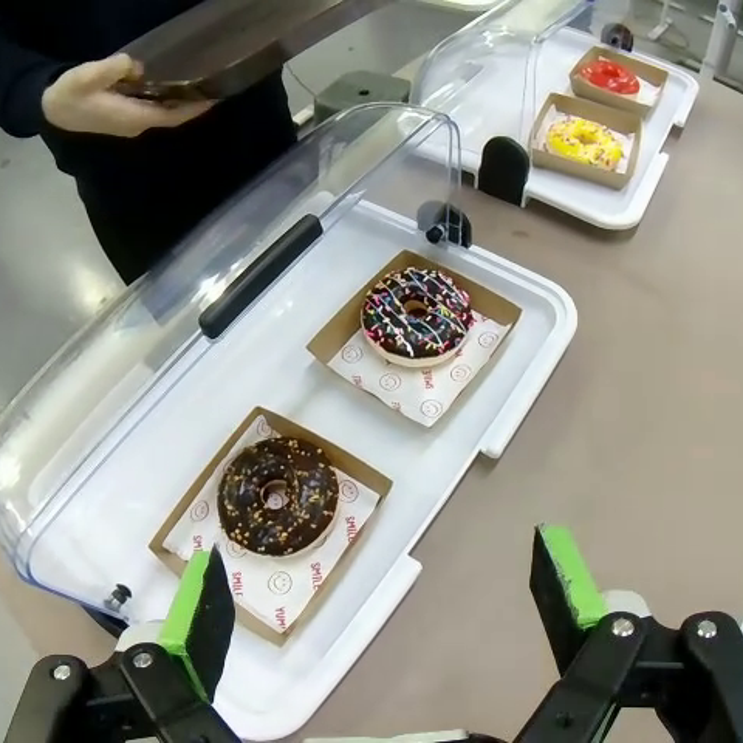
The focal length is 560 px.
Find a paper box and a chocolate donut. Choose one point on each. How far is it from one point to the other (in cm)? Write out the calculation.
Paper box: pixel (276, 588), depth ≈ 39.6 cm
Chocolate donut: pixel (279, 488), depth ≈ 40.3 cm
Gap in the image plane ≈ 7.7 cm
Depth gap = 40.3 - 39.6 = 0.7 cm
Distance = sqrt(gap in the image plane^2 + depth gap^2) = sqrt(7.7^2 + 0.7^2) = 7.7 cm
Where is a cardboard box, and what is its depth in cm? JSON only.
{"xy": [626, 123], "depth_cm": 62.4}
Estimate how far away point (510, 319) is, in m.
0.480
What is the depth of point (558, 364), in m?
0.480
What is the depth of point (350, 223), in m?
0.566
